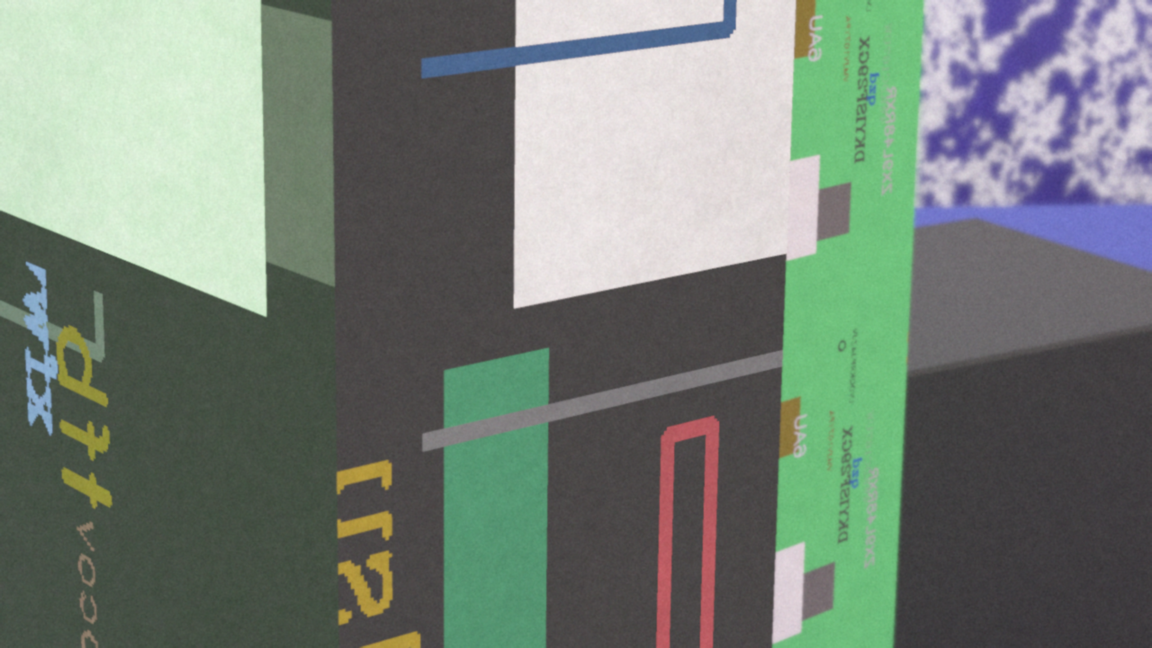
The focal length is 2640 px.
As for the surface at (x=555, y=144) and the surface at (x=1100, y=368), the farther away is the surface at (x=1100, y=368).
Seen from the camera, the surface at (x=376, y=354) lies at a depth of 23.8 centimeters.
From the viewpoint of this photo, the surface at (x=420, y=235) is 23.8 centimeters away.
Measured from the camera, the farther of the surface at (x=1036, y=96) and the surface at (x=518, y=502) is the surface at (x=1036, y=96).
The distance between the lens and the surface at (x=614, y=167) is 25.1 centimeters.
